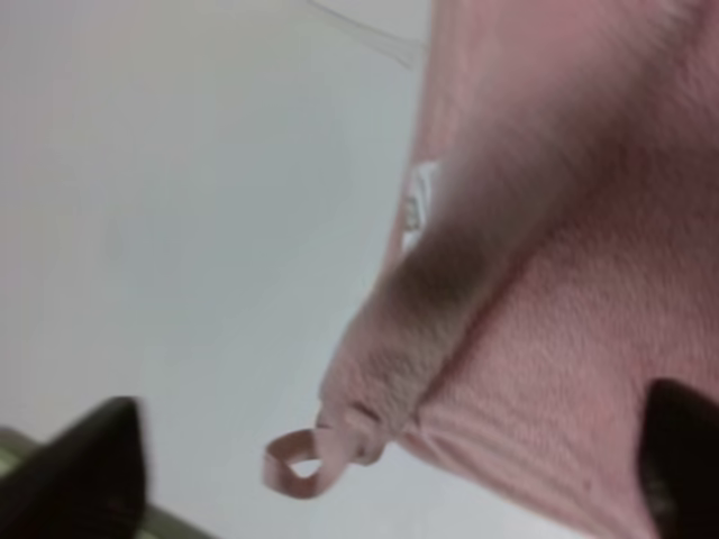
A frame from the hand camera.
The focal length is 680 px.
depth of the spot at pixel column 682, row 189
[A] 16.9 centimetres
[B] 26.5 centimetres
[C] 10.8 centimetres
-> A
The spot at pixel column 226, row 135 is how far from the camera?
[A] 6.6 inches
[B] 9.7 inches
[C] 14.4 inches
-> B
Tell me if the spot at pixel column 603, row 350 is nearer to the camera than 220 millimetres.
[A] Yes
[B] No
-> A
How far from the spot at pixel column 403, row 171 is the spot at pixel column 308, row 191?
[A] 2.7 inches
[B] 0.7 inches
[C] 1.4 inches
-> C
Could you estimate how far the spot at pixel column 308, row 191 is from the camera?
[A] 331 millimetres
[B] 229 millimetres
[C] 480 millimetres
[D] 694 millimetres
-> B
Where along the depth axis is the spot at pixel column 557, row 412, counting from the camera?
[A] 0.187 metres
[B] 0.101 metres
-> A
